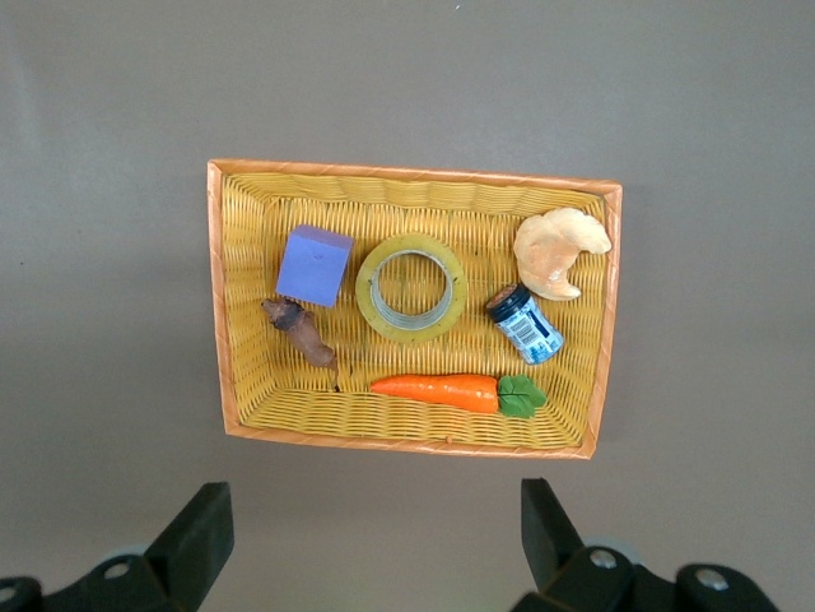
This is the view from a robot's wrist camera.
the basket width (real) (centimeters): 39.5
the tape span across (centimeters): 10.9
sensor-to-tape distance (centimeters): 50.5
